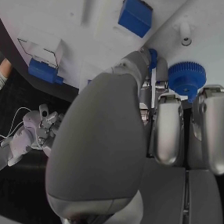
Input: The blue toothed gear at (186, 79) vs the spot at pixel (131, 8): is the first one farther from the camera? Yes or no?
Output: Yes
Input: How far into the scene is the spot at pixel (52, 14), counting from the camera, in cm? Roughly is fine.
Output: About 8 cm
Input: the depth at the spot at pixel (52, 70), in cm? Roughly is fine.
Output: About 19 cm
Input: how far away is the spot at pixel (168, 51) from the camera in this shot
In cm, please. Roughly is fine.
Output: About 10 cm
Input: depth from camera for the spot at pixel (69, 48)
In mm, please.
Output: About 143 mm
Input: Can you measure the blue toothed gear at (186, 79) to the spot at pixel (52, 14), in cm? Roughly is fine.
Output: About 16 cm
